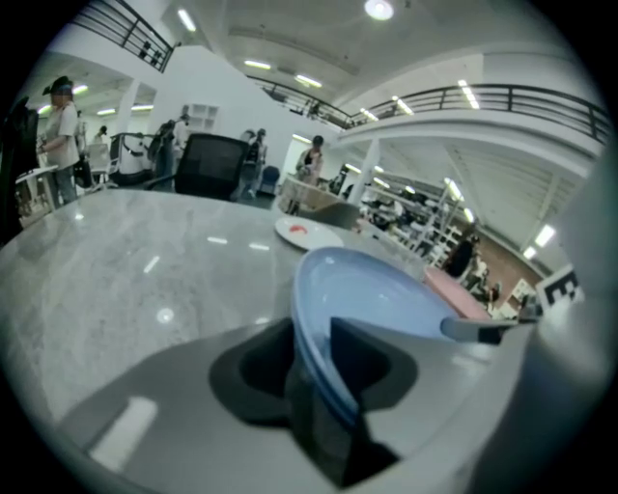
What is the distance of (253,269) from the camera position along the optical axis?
16.9cm

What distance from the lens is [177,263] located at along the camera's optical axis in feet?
0.417

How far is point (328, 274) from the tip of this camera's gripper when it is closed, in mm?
46

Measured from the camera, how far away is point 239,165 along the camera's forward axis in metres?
0.883

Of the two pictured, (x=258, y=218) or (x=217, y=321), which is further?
(x=258, y=218)

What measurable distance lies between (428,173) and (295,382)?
17.727ft

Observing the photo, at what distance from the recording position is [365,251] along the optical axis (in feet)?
1.147

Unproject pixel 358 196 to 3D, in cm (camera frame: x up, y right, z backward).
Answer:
(122.9, 114.2, -325.8)

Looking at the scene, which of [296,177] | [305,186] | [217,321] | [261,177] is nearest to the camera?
[217,321]

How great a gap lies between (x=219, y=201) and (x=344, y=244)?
12.70 inches

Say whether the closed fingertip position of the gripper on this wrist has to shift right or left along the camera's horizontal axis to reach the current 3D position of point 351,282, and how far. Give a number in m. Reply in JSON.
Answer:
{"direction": "right", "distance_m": 0.037}

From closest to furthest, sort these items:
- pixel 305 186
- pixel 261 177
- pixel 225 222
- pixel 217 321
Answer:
pixel 217 321 → pixel 225 222 → pixel 305 186 → pixel 261 177

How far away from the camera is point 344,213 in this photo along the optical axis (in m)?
0.912

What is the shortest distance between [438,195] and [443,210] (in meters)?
0.605

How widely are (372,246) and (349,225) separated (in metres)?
0.630

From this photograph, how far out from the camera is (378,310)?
0.472 ft

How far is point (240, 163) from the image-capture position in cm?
88.2

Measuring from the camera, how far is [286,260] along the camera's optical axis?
0.685 ft

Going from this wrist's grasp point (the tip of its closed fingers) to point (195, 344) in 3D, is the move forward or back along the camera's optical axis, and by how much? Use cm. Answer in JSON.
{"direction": "back", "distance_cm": 3.3}

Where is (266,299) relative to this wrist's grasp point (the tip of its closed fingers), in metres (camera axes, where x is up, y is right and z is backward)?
(0.001, -0.053, -0.029)

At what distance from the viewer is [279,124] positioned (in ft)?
9.329

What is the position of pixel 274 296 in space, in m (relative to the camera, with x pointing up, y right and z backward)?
(-0.052, -0.038, -0.146)

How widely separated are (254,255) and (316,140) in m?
2.312

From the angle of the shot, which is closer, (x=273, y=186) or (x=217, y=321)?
(x=217, y=321)

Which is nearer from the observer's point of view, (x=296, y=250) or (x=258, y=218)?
(x=296, y=250)

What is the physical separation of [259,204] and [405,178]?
288.2 centimetres

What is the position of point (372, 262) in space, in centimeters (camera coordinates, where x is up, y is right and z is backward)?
(-2.0, 7.9, -17.7)
